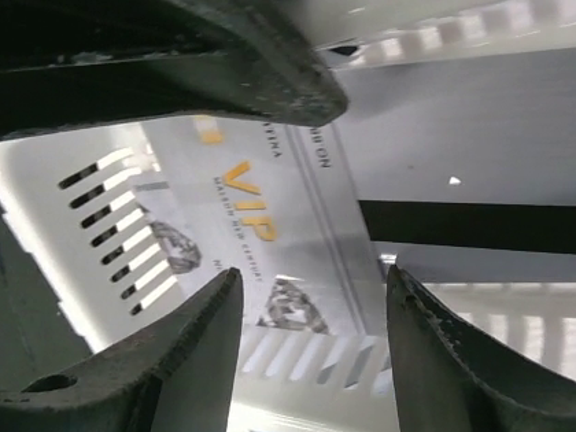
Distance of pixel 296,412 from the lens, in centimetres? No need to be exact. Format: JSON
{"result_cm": 15}
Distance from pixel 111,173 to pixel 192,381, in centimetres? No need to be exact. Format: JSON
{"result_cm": 11}
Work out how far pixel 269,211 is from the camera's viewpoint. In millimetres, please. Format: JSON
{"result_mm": 158}
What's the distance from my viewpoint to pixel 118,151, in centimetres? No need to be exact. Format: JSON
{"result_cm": 18}
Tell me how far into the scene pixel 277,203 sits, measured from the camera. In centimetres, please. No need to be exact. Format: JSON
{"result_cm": 16}
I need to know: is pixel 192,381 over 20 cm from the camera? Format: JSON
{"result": false}
